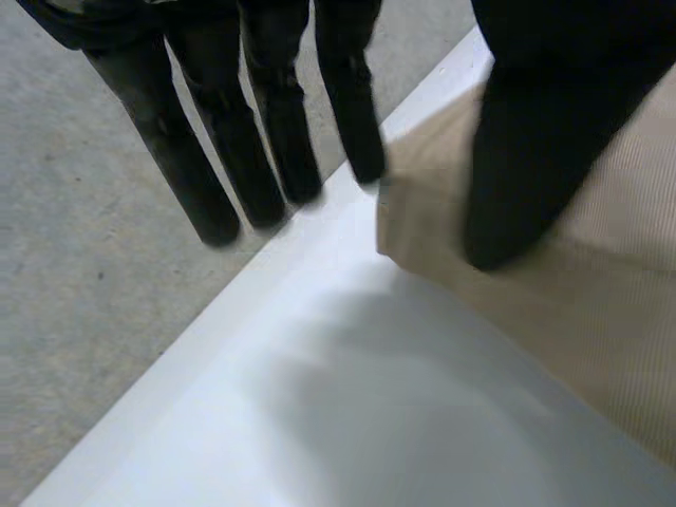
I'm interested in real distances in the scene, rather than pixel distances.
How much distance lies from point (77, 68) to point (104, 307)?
243 millimetres

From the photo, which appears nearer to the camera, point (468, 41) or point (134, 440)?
point (134, 440)

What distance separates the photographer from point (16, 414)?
377mm

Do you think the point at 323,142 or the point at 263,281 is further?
the point at 323,142

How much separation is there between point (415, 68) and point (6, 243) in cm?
57.5

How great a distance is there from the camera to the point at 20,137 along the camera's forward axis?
1.268ft

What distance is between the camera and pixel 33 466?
1.248 ft

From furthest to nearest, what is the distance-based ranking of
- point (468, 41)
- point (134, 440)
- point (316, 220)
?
point (468, 41)
point (316, 220)
point (134, 440)

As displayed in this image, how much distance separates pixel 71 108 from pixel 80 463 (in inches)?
13.09

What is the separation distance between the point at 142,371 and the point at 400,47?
0.57 metres

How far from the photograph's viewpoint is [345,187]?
446mm

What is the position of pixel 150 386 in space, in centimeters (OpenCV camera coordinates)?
(-17.5, 12.0, 38.4)

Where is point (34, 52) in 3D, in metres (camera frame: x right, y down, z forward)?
(-0.293, -0.197, 0.395)

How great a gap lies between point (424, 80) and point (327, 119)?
18.8cm

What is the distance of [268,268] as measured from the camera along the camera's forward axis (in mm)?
415

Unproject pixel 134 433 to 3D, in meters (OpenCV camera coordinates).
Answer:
(-0.159, 0.138, 0.321)

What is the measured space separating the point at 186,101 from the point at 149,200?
0.12 m

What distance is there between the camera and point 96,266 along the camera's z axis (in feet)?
1.36

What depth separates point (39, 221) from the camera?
391 mm

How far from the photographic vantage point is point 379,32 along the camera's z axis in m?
0.61

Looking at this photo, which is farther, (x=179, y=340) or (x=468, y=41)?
(x=468, y=41)

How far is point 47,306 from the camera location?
391 millimetres

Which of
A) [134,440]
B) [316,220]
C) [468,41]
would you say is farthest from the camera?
[468,41]
